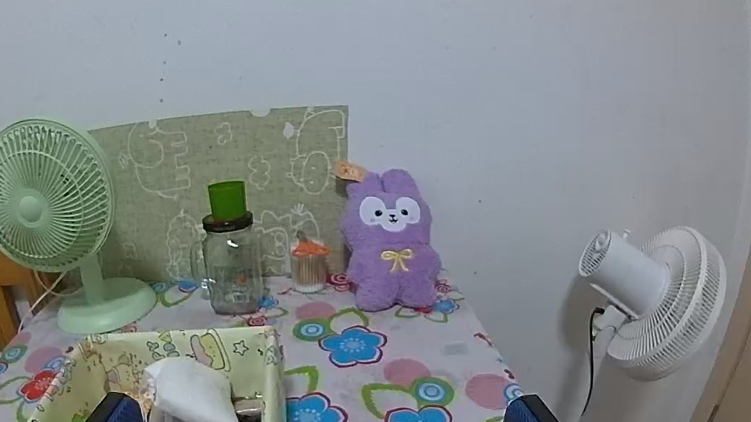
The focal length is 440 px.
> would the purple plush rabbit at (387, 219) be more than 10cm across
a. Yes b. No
a.
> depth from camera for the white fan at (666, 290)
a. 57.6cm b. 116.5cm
a.
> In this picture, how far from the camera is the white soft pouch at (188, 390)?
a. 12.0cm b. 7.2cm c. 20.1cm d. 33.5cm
d.
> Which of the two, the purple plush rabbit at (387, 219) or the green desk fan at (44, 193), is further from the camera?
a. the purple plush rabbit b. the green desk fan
a.
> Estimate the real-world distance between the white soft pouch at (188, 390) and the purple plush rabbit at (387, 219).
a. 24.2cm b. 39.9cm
b.
